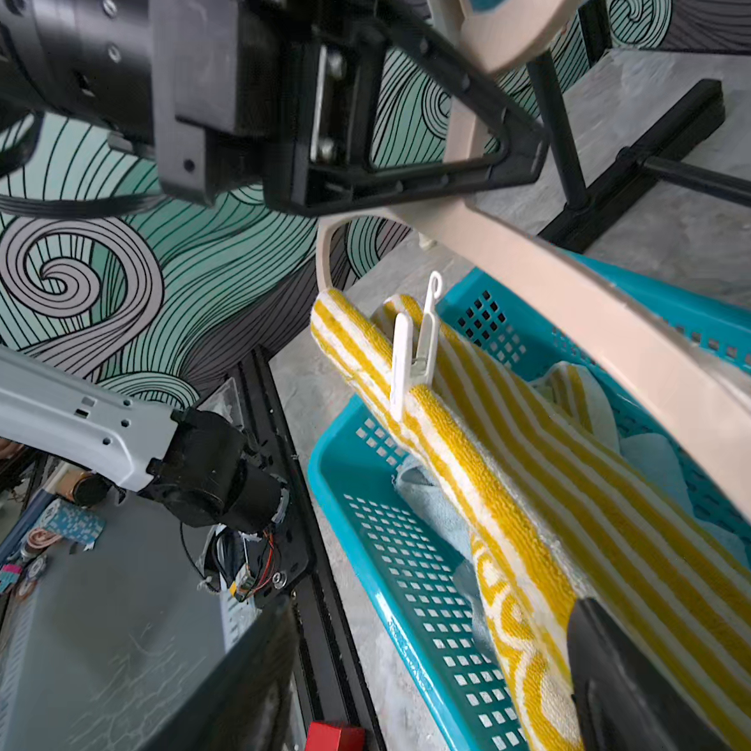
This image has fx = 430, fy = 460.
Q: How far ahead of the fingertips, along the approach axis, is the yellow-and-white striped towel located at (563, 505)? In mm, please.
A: Approx. 106 mm.
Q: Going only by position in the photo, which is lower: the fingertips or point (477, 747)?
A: Point (477, 747) is lower in the photo.
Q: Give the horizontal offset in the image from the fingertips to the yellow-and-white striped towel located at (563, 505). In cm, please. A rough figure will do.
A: Looks like 7 cm right.
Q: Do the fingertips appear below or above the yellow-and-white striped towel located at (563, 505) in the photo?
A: The fingertips appear below the yellow-and-white striped towel located at (563, 505) in the photo.
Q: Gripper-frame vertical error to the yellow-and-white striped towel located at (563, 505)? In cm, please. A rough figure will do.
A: Shift 6 cm down.
